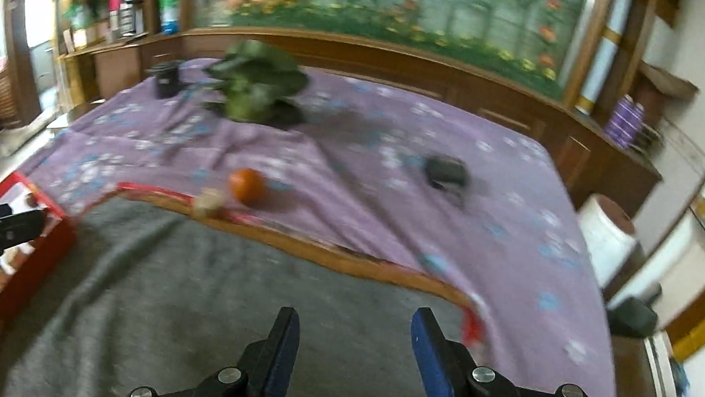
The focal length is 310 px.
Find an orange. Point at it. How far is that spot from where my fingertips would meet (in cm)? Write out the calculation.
Where the fingertips would meet: at (353, 323), depth ≈ 12.9 cm
Orange: at (246, 184), depth ≈ 26.2 cm
Ahead = object depth − fingertip depth = 26.2 − 12.9 = 13.3 cm
Right of the fingertips ≈ -9.4 cm
Down from the fingertips ≈ -8.5 cm
Distance = √(ahead² + right² + down²) = √(13.3² + (-9.4)² + (-8.5)²) = 18.4 cm
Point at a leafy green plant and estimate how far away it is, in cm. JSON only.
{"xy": [257, 76], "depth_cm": 34.2}
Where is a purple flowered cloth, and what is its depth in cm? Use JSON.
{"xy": [507, 236], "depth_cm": 30.6}
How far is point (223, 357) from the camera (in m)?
0.18
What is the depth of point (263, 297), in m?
0.21
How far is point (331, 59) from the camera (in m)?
1.09
